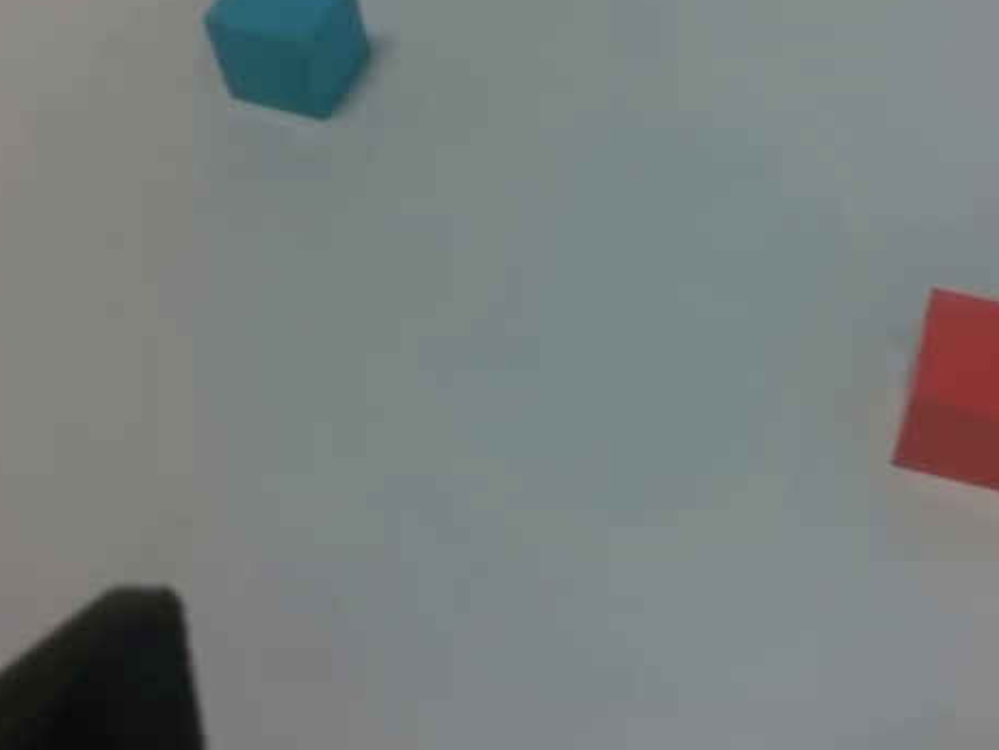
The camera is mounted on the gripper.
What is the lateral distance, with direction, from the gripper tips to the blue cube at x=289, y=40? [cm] It's 10.6 cm left.
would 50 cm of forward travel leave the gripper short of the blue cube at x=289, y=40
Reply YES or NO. NO.
